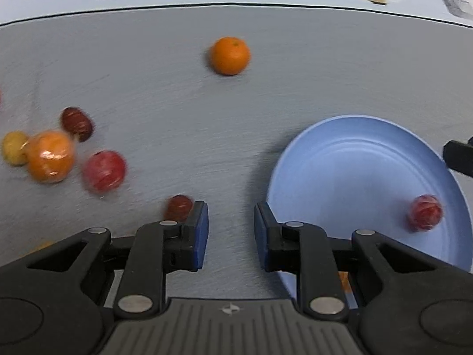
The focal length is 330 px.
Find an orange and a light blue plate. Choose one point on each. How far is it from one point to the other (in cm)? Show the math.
Orange: at (229, 55), depth ~ 30.7 cm
Light blue plate: at (348, 174), depth ~ 26.9 cm
Gap across the image ~ 15.1 cm
Depth gap = 30.7 - 26.9 = 3.8 cm
Total distance = sqrt(gap across the image**2 + depth gap**2) = sqrt(15.1**2 + 3.8**2) = 15.6 cm
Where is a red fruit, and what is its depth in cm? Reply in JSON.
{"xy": [426, 209], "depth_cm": 23.3}
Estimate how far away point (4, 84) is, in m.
0.27
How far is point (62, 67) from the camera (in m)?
0.29
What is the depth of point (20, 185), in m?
0.22
